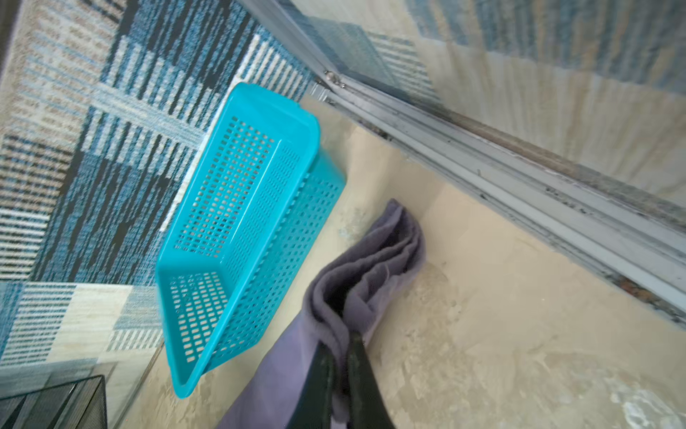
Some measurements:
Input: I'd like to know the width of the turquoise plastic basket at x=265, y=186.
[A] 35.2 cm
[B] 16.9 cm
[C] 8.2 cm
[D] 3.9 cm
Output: [A]
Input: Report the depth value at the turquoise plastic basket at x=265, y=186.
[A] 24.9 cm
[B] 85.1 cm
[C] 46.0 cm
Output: [C]
